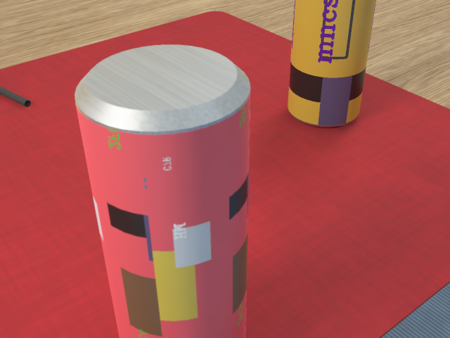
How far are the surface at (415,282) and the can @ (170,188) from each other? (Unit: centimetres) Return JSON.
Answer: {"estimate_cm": 17.0}
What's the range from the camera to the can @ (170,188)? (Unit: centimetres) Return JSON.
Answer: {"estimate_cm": 15.7}
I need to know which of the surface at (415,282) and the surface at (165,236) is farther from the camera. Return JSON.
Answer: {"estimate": "surface at (415,282)"}
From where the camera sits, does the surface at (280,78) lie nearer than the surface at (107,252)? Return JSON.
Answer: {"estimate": false}
